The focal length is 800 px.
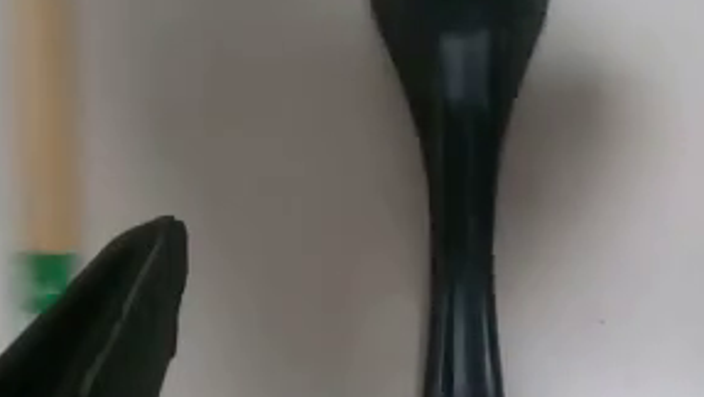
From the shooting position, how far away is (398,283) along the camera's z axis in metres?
0.238

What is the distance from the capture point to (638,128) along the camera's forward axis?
0.220 meters

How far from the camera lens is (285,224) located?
0.242m

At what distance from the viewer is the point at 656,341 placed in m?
0.220

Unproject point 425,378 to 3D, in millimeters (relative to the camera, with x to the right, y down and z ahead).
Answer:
(22, 53, 233)

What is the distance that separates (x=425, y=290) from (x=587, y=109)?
0.230 feet

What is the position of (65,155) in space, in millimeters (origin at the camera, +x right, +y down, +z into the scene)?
(-83, -12, 246)

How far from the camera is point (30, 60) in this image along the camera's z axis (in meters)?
0.249

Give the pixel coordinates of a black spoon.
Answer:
[459,192]

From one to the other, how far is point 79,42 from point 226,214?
66 millimetres

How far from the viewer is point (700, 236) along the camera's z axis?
0.709 feet

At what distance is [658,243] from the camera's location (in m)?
0.220

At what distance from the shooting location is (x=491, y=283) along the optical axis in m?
0.223

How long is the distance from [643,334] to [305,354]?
0.099 metres
